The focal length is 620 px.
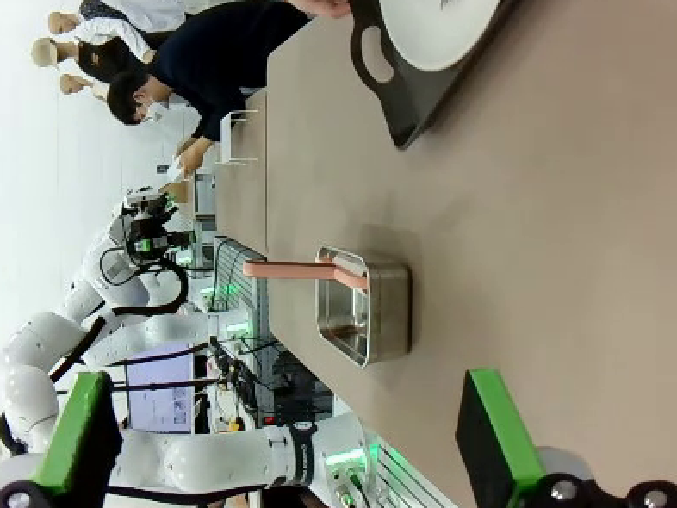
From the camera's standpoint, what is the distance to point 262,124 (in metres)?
2.221

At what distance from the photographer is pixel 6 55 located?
3.753m

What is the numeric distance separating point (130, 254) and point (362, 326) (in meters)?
0.650

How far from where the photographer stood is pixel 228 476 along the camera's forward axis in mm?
1099

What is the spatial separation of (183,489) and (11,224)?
11.518ft

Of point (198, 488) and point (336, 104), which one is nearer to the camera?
point (336, 104)

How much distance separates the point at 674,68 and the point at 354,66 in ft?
1.740

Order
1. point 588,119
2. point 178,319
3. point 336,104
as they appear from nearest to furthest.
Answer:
point 588,119
point 336,104
point 178,319

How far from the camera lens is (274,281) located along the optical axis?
1271mm

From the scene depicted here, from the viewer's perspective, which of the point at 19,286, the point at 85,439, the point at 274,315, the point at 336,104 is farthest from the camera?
the point at 19,286

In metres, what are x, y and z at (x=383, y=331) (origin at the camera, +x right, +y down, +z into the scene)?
(0.049, 0.085, 0.677)

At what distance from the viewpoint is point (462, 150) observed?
1.937ft

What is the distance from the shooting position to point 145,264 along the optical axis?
128.4 centimetres

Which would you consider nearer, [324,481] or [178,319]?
[324,481]

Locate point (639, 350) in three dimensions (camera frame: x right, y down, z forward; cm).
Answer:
(20.4, 6.7, 38.5)

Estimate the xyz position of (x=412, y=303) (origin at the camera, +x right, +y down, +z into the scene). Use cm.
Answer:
(8.4, 5.7, 70.3)

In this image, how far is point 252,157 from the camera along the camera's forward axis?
2.342m

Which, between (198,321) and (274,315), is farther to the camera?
(198,321)

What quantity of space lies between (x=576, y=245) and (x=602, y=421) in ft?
0.431

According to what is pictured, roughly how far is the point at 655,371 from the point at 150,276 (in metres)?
1.130

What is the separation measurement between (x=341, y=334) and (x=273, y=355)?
1.530m

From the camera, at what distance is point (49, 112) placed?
12.846ft

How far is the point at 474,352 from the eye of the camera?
0.581m
